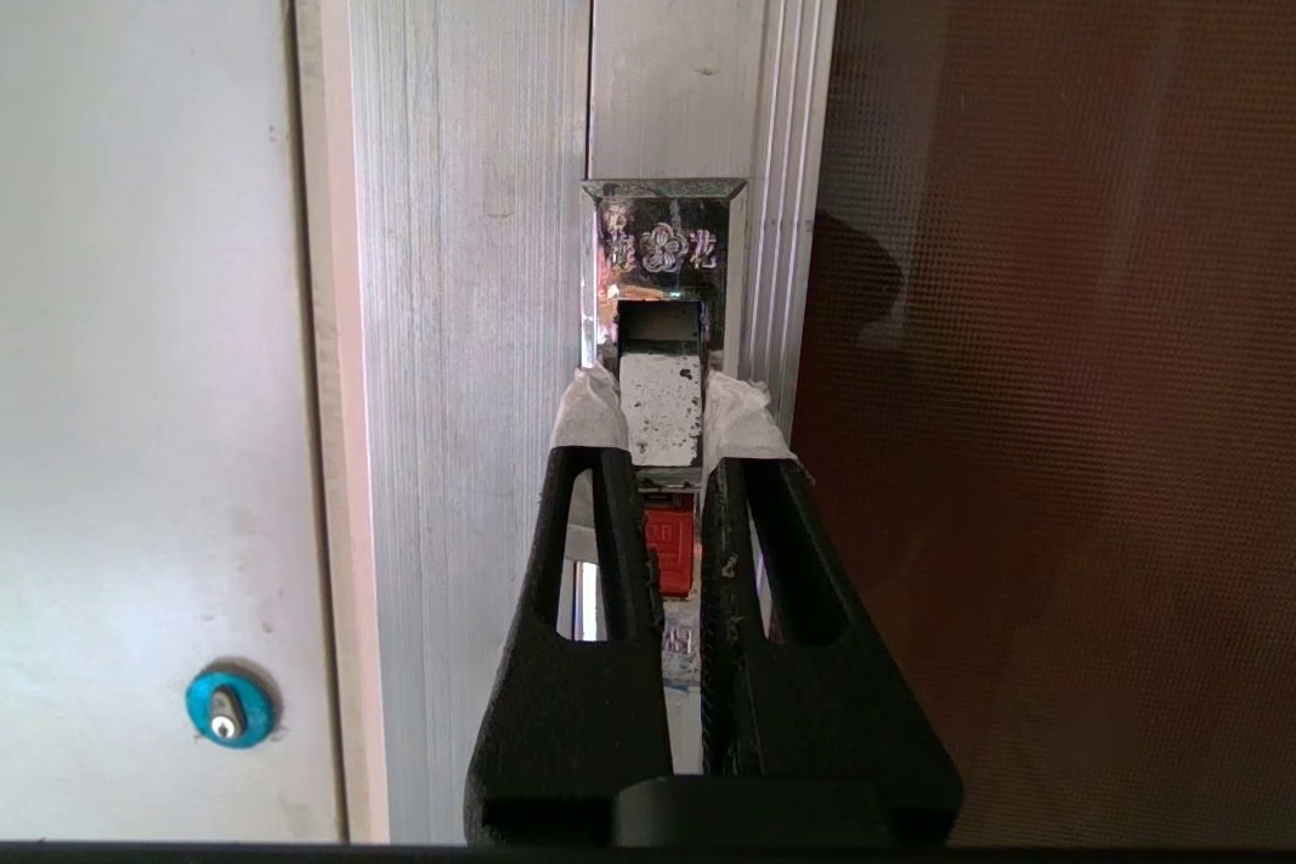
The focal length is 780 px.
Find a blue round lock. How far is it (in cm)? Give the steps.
Pixel: (233, 683)
Edge pixels: (187, 708), (273, 708)
Apparent span = 273 − 187 = 86 px
Actual span ≈ 4.6 cm
Distance from the camera = focal length × actual span ÷ apparent span = 780 × 4.6 ÷ 86 = 41.7 cm
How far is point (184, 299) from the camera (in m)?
0.349
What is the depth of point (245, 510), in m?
0.376
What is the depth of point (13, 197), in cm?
34.3
